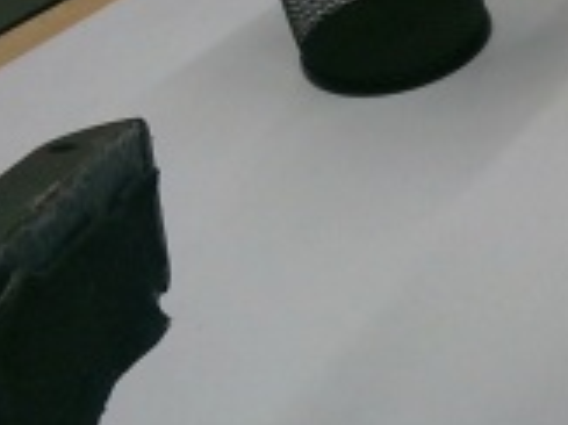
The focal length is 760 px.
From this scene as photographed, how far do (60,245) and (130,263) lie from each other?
12 millimetres

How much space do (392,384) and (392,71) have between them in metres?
0.141

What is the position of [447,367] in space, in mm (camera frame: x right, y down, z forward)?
(42, 40, 191)

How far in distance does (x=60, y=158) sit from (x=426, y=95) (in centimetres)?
21.6

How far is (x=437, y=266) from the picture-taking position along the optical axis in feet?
0.717

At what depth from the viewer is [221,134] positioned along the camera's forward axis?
31.1cm

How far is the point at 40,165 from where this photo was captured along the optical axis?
0.290ft

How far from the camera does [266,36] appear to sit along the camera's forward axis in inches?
14.49

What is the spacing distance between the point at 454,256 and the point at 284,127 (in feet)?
0.350

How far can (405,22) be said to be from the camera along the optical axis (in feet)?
0.925

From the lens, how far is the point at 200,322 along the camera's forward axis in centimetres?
23.4

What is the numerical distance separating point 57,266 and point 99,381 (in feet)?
0.046

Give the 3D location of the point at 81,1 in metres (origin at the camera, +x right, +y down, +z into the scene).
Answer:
(-0.130, -0.140, 0.531)

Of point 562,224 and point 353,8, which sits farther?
point 353,8

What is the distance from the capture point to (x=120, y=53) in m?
0.399

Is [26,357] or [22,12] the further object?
[22,12]

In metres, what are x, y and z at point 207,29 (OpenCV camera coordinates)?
(-0.037, -0.092, 0.394)

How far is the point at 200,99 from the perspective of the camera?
0.339 m

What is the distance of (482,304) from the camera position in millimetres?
203

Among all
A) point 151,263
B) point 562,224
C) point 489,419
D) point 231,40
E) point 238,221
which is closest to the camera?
point 151,263

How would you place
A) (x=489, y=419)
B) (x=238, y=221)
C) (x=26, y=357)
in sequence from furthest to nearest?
(x=238, y=221)
(x=489, y=419)
(x=26, y=357)

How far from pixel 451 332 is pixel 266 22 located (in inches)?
8.90

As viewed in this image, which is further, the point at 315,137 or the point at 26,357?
the point at 315,137
